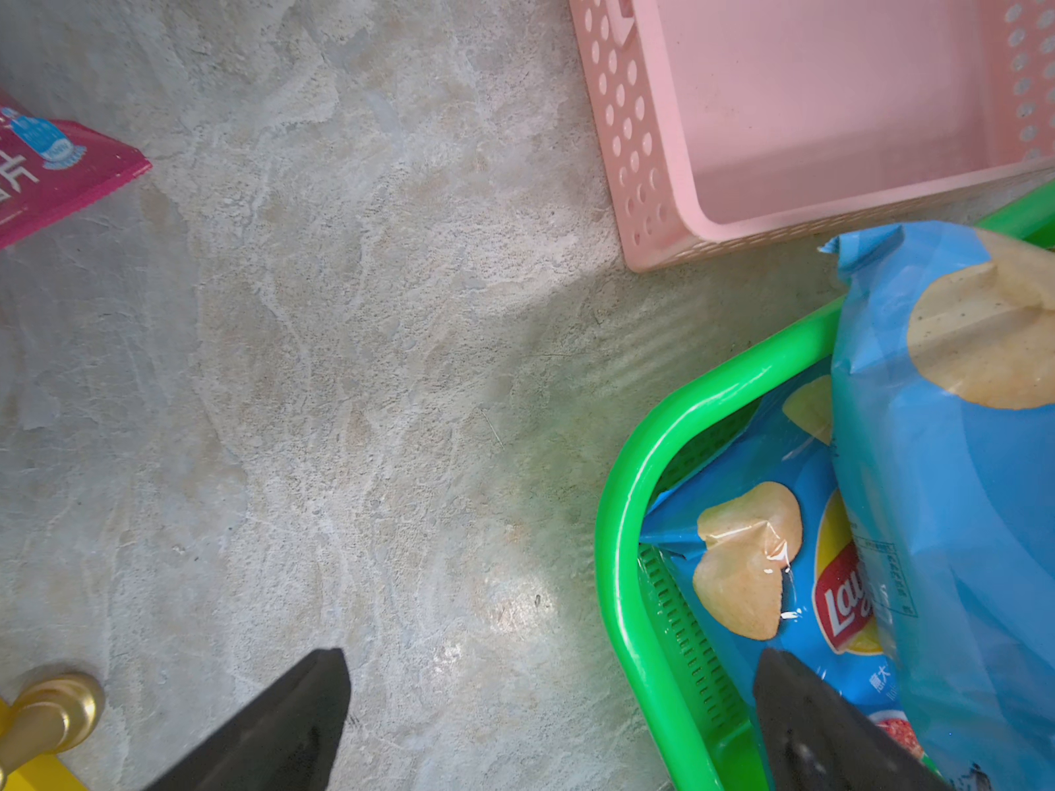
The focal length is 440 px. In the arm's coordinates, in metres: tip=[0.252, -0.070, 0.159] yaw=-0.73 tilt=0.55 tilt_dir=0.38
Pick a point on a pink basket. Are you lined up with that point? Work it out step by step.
Pink basket: pixel (788, 119)
Going straight down, the gripper lands at: (482, 515)
Gap right in the picture: about 0.188 m
Gap up in the picture: about 0.222 m
Picture right, in the arm's axes = (cos(yaw), sin(yaw)) = (cos(-0.73), sin(-0.73)) = (0.745, -0.667)
Picture up, in the arm's axes = (-sin(yaw), cos(yaw)) = (0.667, 0.745)
Move = gap right * picture right + gap up * picture up = 0.188 * (0.745, -0.667) + 0.222 * (0.667, 0.745) = (0.288, 0.040) m
Goal = tip + move = (0.252, -0.070) + (0.288, 0.040) = (0.540, -0.030) m
Distance to move = sqrt(0.288^2 + 0.040^2) = 0.291 m
Lined up (within 0.02 m)? 0.291 >= 0.02, so no
